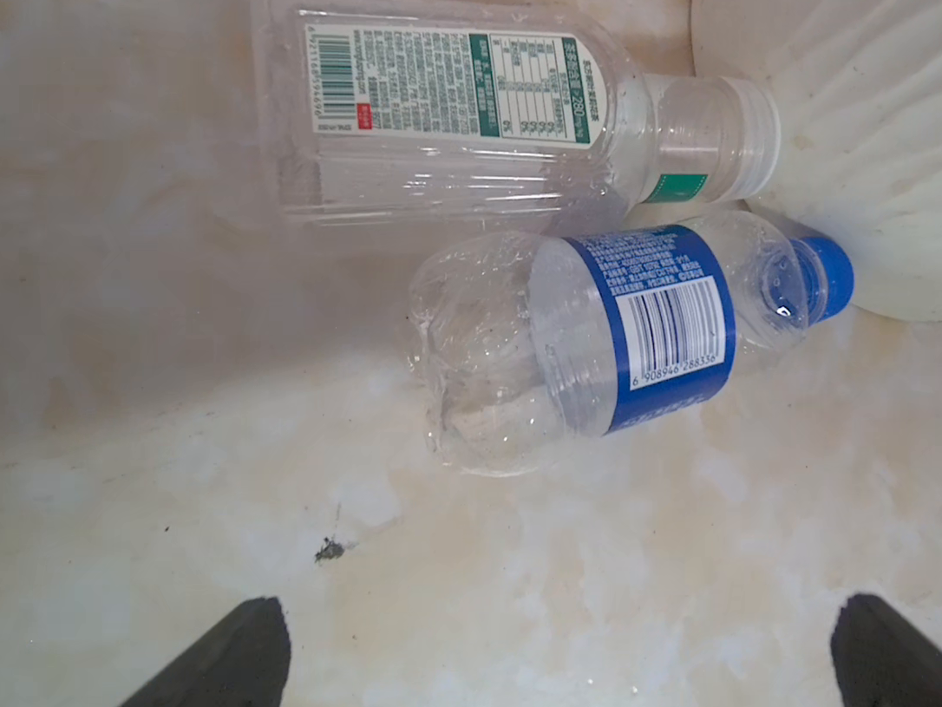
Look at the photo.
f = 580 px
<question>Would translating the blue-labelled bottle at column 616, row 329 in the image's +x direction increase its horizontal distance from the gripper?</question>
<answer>yes</answer>
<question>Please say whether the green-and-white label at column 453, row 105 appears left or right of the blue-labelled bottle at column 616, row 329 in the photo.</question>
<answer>left</answer>
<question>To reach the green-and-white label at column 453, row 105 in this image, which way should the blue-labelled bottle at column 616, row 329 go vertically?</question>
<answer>up</answer>
